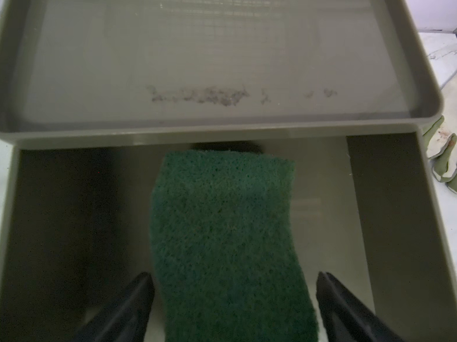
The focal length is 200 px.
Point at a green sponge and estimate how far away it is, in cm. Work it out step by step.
Pixel: (229, 272)
Endpoints: (153, 262), (293, 244)
Size in the image = sqrt((293 - 153)^2 + (262 - 244)^2) = 141 px
Real size: about 6.4 cm
Depth = focal length * real size / size in the image = 200 * 6.4 / 141 = 9.1 cm
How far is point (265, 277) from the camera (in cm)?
8.9
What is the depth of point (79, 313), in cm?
11.3
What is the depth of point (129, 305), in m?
0.074
